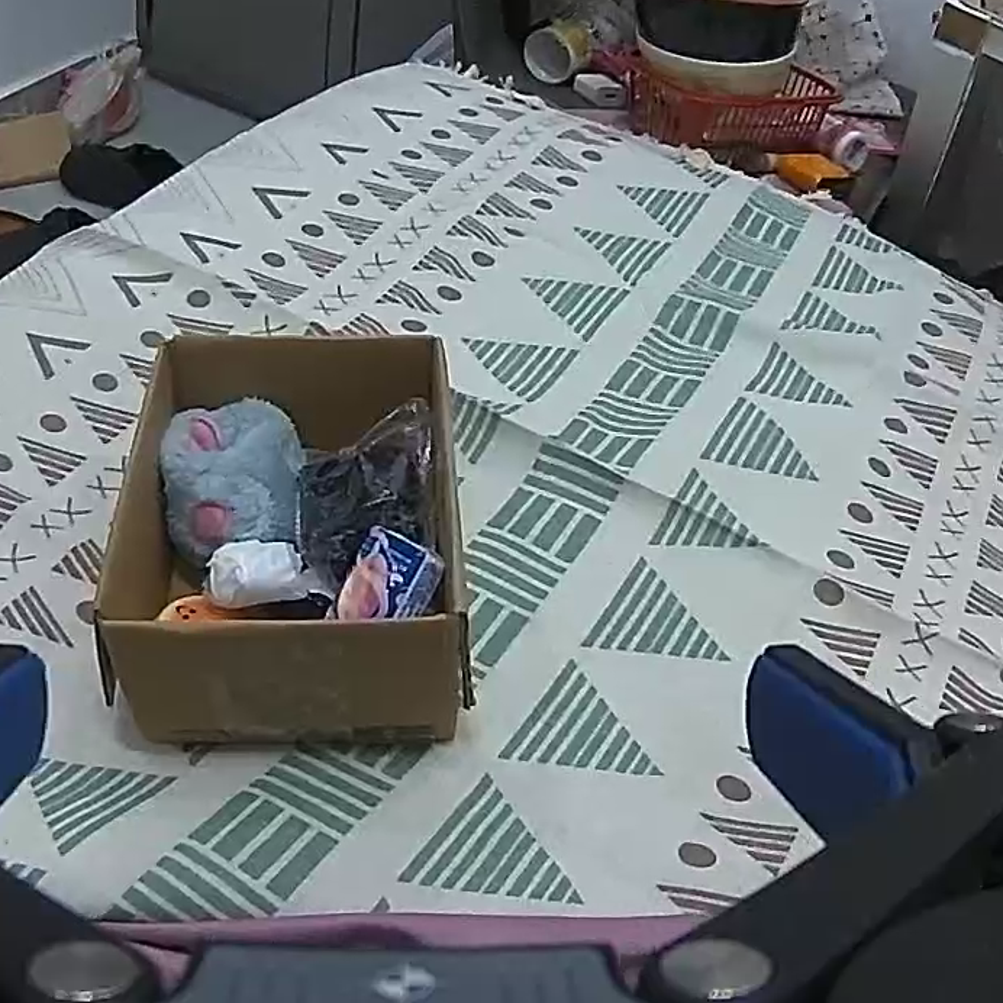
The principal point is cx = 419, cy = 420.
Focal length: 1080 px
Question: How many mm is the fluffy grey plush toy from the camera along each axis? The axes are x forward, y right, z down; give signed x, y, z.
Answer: (527, -83, 34)

